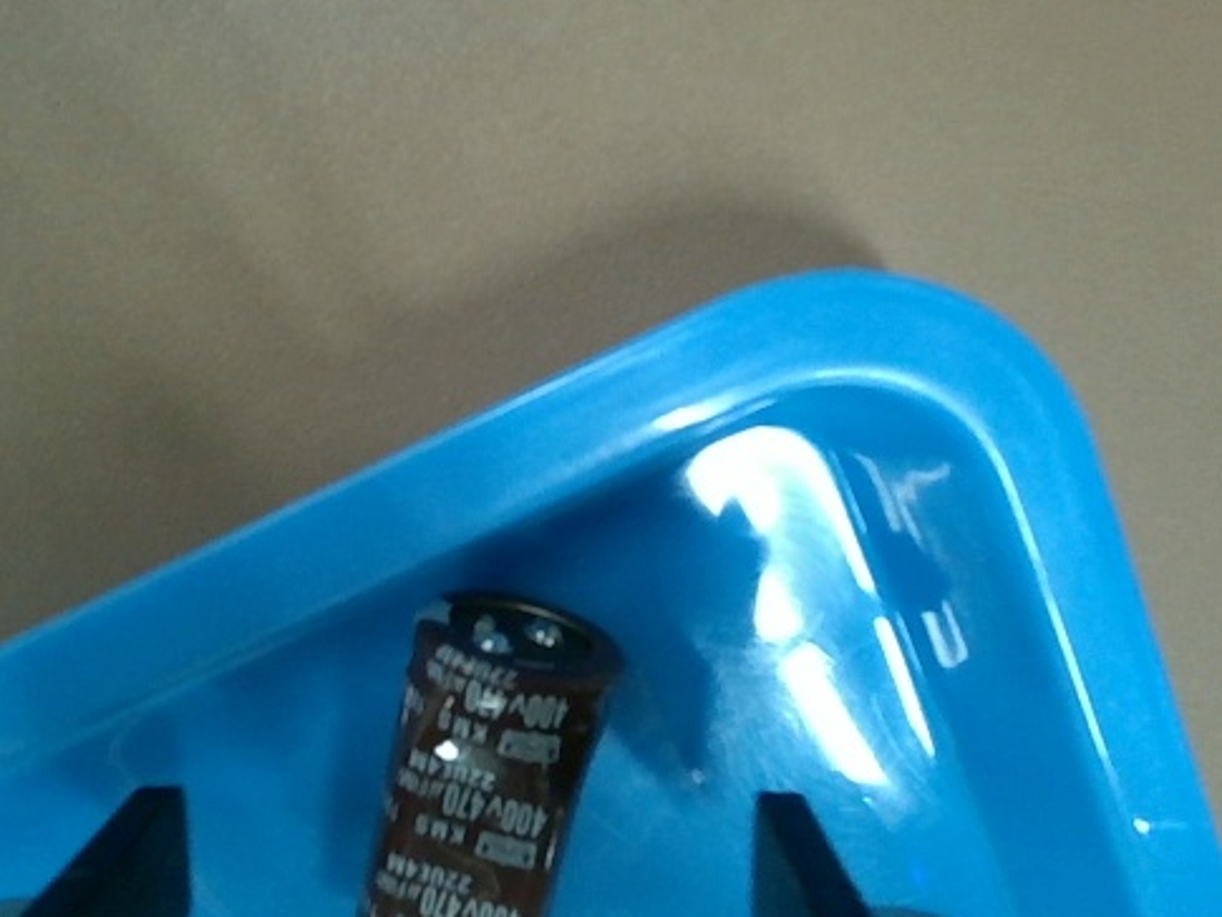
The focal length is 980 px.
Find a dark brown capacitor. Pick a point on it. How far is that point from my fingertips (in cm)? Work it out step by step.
Where the fingertips would meet: pixel (470, 845), depth ≈ 16.4 cm
Dark brown capacitor: pixel (472, 830), depth ≈ 13.1 cm
Ahead = object depth - fingertip depth = 13.1 - 16.4 = -3.3 cm
Right of the fingertips ≈ 0.2 cm
Down from the fingertips ≈ -1.5 cm
Straight-line distance = sqrt(ahead^2 + right^2 + down^2) = sqrt((-3.3)^2 + 0.2^2 + (-1.5)^2) = 3.6 cm
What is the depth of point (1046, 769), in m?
0.143
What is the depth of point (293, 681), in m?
0.153
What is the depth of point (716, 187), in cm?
14.2
